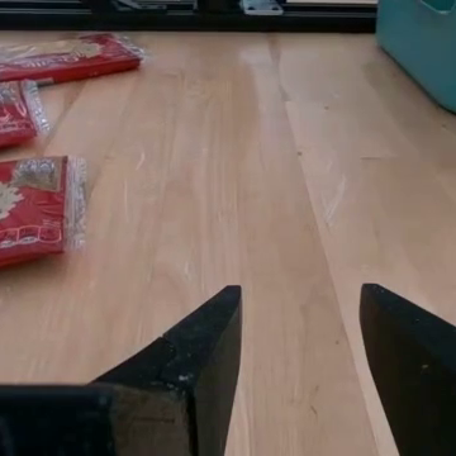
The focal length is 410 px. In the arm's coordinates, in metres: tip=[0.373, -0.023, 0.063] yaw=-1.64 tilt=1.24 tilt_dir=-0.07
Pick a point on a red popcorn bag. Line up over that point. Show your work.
Red popcorn bag: pixel (96, 55)
Spot straight below the gripper: (285, 427)
Error right in the image ≈ -0.179 m
Error up in the image ≈ 0.357 m
Image right, in the arm's axes = (cos(yaw), sin(yaw)) = (cos(-1.64), sin(-1.64)) = (-0.069, -0.998)
Image up, in the arm's axes = (-sin(yaw), cos(yaw)) = (0.998, -0.069)
Move = error right · image right + error up · image up = -0.179 · (-0.069, -0.998) + 0.357 · (0.998, -0.069) = (0.369, 0.154) m
Target = tip + move = (0.373, -0.023) + (0.369, 0.154) = (0.742, 0.131) m
Distance to move = √(0.369² + 0.154²) = 0.400 m
Already lined up (within 0.02 m)? 0.400 ≥ 0.02, so no
